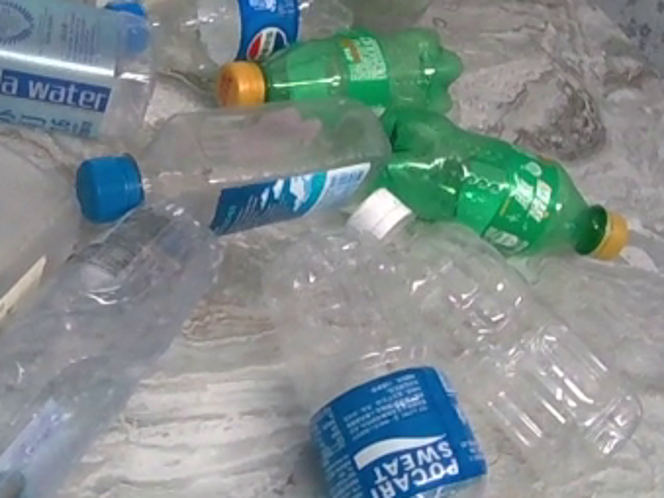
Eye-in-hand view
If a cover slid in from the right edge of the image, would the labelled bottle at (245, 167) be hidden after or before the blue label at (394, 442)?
after
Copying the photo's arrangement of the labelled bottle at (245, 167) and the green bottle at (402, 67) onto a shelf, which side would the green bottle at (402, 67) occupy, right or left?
right
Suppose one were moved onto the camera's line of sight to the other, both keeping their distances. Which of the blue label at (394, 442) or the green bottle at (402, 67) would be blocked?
the green bottle
